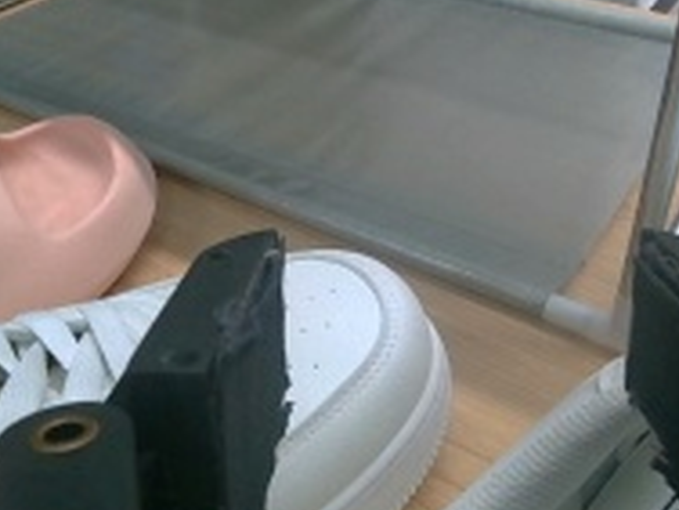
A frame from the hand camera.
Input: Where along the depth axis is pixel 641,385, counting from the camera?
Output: 0.096 m.
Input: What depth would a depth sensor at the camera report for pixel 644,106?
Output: 0.397 m.
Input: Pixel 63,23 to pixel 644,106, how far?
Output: 0.369 m.
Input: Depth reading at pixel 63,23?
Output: 0.524 m.
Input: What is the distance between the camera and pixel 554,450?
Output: 0.143 m.
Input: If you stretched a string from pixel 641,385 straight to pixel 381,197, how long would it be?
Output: 0.264 m.
